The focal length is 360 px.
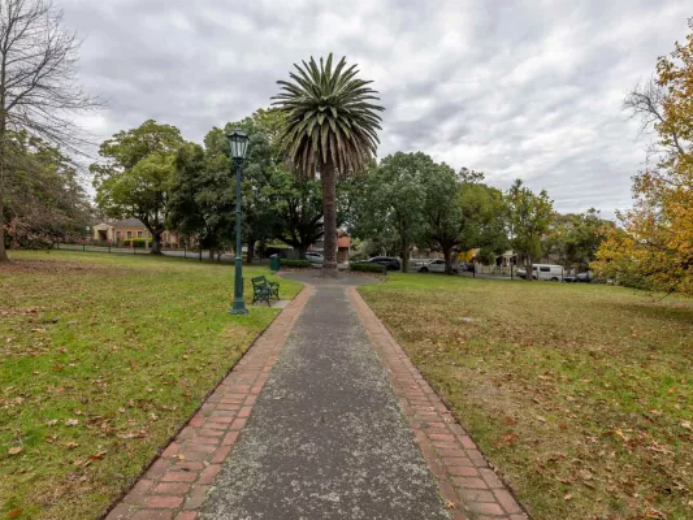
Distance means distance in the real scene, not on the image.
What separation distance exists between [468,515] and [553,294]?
20185 mm

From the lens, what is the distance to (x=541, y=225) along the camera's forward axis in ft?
112

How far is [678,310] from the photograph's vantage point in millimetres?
14540

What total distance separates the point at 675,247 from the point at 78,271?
23.1 m

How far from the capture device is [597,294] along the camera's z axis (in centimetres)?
2097

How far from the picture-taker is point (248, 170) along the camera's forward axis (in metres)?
29.5

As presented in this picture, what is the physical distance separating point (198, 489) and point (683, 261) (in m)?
14.8

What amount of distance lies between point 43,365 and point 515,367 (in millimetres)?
7303

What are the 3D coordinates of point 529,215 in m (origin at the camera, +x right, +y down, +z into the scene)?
(17.24, -4.24, 34.40)

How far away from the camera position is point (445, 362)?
6.37m

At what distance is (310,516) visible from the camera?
2.59 metres

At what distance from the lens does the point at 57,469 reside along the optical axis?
2923 millimetres

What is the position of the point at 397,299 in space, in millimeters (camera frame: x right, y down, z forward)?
(1979, 1548, 14155)

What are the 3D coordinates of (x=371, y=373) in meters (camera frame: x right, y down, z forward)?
(0.38, 1.78, 5.63)

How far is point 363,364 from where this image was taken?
606cm

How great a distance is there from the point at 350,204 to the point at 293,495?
30.7m

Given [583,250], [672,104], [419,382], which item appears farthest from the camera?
[583,250]

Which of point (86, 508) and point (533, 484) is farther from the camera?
point (533, 484)

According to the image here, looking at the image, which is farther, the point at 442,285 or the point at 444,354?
the point at 442,285

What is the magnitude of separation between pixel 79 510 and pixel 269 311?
307 inches

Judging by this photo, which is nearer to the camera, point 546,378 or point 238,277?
point 546,378

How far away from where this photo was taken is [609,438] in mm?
3958

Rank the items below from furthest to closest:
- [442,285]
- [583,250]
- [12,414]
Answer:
[583,250] > [442,285] > [12,414]
